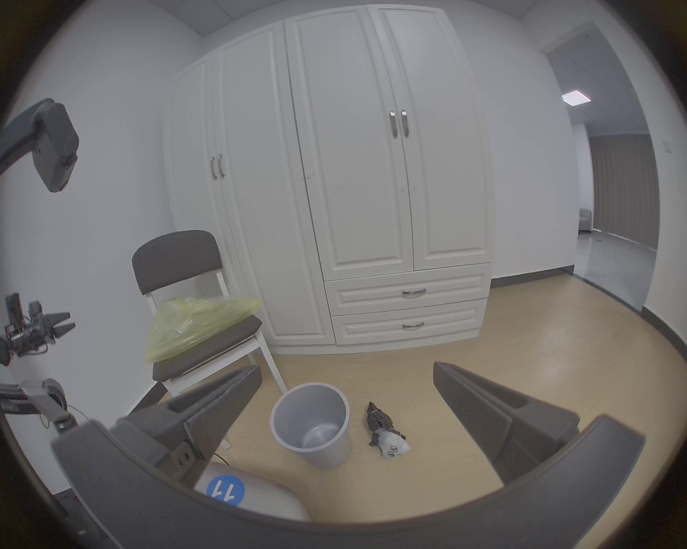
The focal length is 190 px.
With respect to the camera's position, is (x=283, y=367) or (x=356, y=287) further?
(x=283, y=367)

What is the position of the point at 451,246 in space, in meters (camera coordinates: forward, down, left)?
(0.724, -0.121, -0.464)

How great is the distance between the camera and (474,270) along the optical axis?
0.747 metres

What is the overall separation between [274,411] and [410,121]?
109.9cm

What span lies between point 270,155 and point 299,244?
396mm

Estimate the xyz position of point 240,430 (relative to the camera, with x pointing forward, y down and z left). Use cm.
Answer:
(56.8, 65.0, 42.9)

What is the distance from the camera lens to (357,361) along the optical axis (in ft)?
3.000

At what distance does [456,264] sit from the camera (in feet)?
2.451

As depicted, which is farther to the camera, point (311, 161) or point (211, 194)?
point (211, 194)

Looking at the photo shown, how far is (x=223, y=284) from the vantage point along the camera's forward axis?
0.790 meters

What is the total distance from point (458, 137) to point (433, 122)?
0.118 metres

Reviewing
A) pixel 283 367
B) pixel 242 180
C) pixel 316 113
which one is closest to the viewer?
pixel 316 113

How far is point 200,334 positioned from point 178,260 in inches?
15.61

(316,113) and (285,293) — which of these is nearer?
(316,113)

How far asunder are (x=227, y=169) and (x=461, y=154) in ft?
3.274

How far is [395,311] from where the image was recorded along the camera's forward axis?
33.49 inches

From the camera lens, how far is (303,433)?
54.5 centimetres

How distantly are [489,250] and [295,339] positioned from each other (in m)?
1.061

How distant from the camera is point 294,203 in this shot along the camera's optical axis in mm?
716

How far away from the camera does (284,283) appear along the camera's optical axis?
849 mm

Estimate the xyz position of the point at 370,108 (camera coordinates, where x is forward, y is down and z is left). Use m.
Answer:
(0.561, -0.640, -0.106)

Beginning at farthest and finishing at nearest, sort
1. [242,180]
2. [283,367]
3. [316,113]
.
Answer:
[283,367] → [242,180] → [316,113]

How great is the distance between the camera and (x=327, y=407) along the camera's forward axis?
1.839 feet
